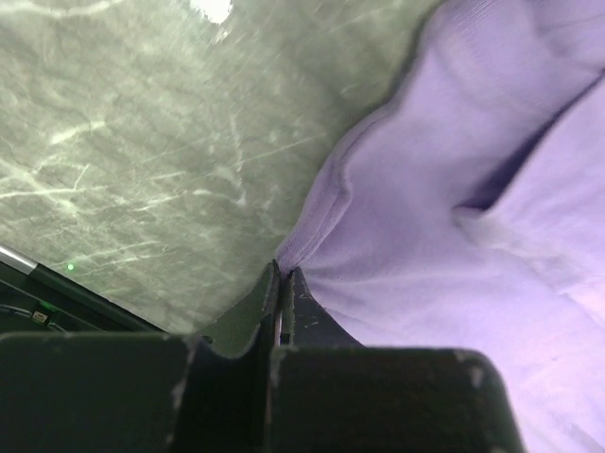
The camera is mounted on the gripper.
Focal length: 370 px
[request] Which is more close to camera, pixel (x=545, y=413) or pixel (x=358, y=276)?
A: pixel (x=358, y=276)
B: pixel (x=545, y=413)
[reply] A
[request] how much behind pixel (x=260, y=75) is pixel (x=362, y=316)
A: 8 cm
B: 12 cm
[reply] A
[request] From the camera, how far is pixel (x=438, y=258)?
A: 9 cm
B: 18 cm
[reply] B
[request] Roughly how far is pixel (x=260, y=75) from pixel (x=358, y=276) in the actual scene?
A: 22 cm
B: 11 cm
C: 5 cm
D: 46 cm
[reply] B
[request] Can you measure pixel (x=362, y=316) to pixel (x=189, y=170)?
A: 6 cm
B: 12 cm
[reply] B
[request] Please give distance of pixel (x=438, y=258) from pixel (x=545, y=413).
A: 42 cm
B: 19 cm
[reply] B
